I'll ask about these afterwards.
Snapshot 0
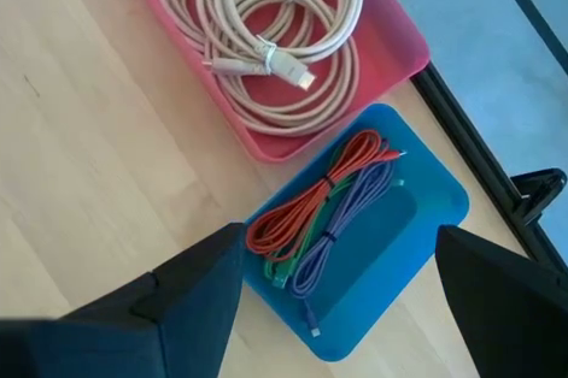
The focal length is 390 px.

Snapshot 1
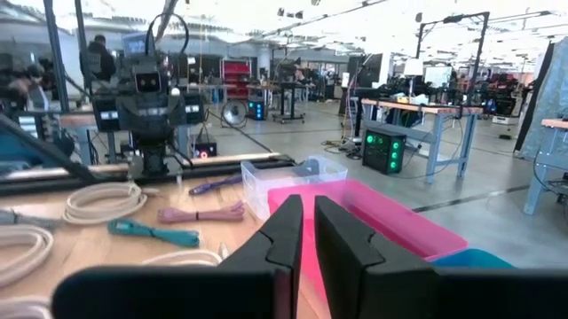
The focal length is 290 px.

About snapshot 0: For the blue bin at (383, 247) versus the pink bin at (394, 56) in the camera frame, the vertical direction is down.
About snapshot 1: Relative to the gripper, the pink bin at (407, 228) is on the right.
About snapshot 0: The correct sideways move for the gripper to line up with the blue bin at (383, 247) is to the right.
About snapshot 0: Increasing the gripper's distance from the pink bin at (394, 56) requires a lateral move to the left.
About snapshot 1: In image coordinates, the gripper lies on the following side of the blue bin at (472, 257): left.
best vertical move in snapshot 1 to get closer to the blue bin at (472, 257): down
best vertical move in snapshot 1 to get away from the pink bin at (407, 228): up
